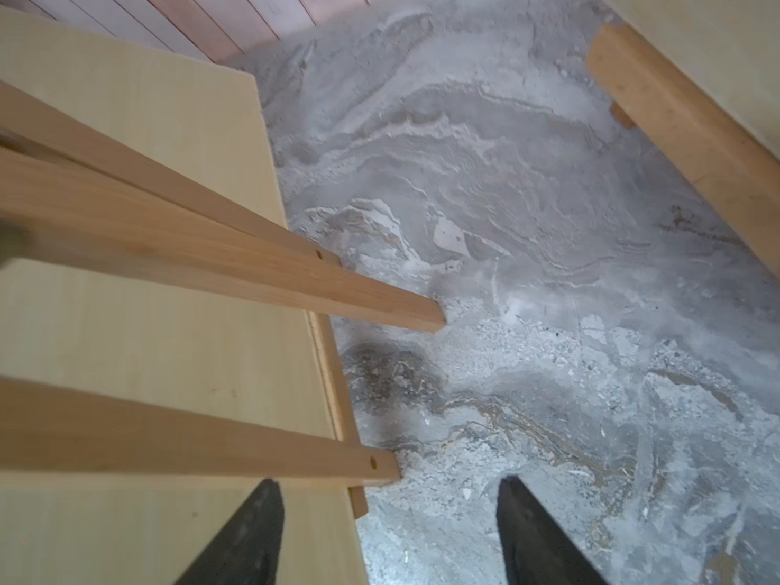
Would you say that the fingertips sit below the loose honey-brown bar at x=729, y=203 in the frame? yep
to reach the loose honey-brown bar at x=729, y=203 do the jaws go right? yep
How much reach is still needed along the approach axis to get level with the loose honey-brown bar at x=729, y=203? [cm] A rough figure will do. 9
